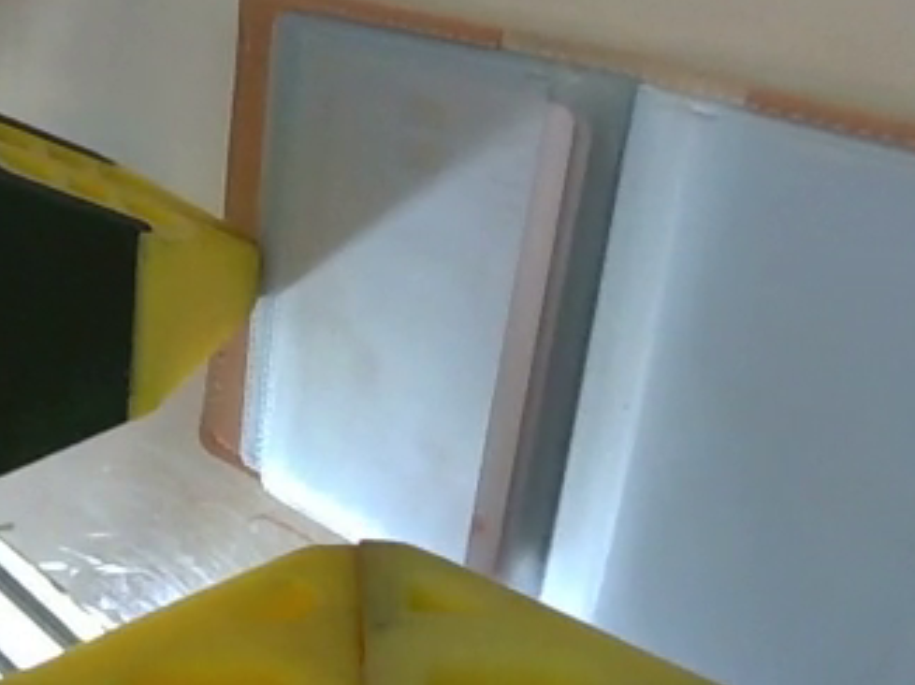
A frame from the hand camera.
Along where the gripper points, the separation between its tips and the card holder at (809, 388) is 5.6cm.
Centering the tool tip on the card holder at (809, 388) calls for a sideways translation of 6.2cm right.
